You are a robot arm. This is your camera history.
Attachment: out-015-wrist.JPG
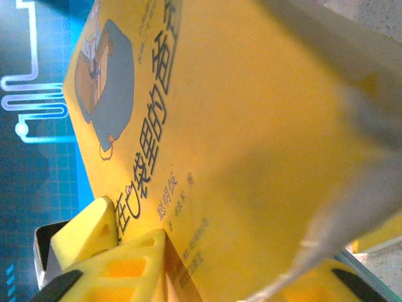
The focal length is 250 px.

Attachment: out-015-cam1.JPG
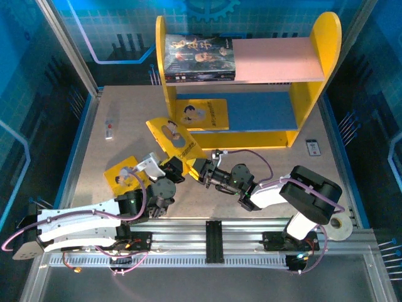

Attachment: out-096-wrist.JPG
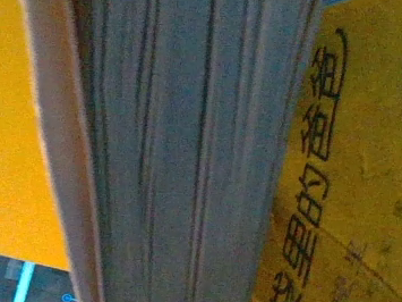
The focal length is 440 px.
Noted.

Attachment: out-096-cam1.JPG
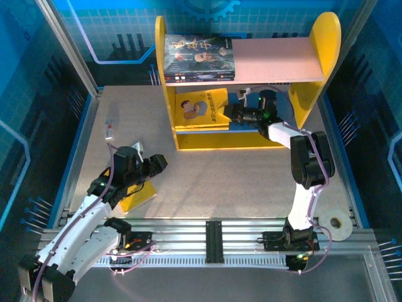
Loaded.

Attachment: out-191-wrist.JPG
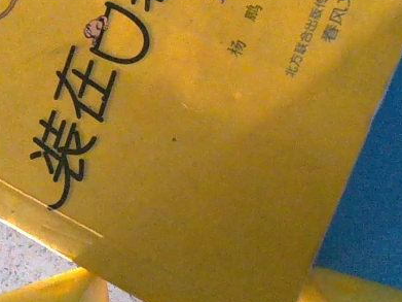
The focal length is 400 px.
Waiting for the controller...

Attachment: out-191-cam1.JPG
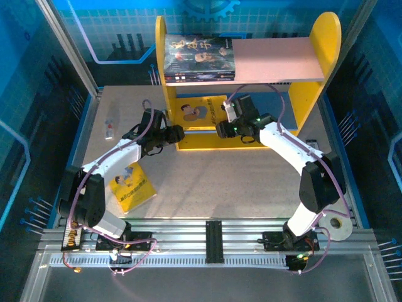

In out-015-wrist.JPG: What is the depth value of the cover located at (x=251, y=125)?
57 millimeters
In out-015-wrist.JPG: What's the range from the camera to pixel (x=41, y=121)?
674 millimeters
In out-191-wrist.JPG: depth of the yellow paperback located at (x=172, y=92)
85 millimeters
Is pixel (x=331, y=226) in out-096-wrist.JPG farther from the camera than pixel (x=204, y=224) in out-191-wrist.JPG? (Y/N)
Y
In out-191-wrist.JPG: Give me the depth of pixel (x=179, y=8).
86 millimeters
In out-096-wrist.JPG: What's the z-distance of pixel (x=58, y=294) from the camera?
751 millimeters
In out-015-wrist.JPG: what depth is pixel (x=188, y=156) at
76 millimeters
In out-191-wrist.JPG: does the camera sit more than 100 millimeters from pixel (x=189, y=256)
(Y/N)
N
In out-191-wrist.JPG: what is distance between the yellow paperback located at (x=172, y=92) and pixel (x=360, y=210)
55 millimeters
